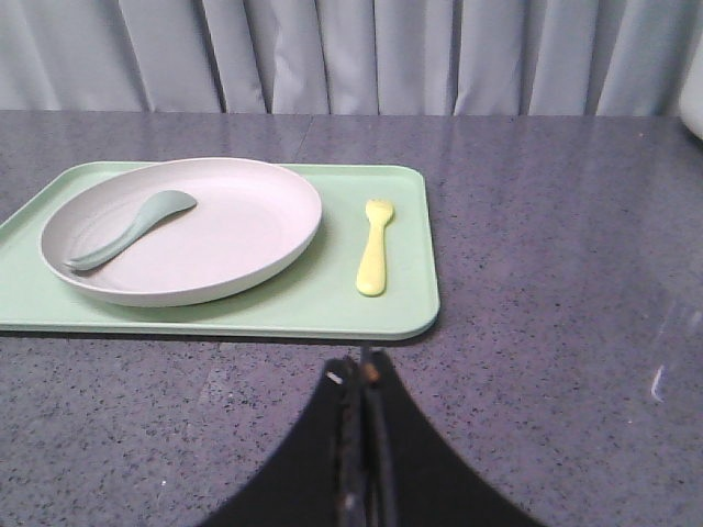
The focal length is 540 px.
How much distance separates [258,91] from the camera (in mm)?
742

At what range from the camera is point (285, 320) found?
383mm

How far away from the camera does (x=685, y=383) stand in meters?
0.330

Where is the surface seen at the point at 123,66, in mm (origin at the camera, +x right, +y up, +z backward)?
(-304, 250, -739)

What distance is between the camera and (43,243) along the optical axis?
42.2cm

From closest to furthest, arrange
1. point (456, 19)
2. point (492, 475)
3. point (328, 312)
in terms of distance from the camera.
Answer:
point (492, 475) < point (328, 312) < point (456, 19)

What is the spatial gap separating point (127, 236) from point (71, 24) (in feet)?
1.351

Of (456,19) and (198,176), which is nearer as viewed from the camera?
(198,176)

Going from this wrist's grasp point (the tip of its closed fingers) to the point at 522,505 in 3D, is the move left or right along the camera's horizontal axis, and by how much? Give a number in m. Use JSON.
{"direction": "right", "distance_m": 0.082}

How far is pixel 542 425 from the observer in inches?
12.05

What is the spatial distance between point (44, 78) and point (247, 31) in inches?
11.95

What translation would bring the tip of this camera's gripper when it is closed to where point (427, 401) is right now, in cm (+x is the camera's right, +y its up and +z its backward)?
(4.4, -5.8, -20.6)

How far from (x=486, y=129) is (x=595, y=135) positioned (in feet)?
0.432

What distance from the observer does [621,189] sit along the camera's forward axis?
21.56 inches

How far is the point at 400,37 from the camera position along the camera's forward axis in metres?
0.686

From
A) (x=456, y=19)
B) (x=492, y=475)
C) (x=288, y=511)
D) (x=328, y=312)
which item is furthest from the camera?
(x=456, y=19)

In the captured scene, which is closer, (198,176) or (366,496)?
(366,496)

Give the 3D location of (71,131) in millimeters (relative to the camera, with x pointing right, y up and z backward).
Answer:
(-367, 159, -725)

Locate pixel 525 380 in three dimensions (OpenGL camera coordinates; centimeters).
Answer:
(10.9, -8.0, -33.5)

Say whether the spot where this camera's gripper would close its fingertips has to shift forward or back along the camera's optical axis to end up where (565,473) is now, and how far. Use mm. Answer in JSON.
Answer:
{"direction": "forward", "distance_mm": 164}

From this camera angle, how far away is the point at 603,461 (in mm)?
286

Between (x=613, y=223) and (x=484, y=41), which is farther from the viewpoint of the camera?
(x=484, y=41)

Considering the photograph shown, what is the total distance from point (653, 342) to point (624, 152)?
34.0 centimetres

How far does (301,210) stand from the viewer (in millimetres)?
496

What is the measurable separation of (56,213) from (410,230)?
30.2cm

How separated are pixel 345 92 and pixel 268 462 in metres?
0.706

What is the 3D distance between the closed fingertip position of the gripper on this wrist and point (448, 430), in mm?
207
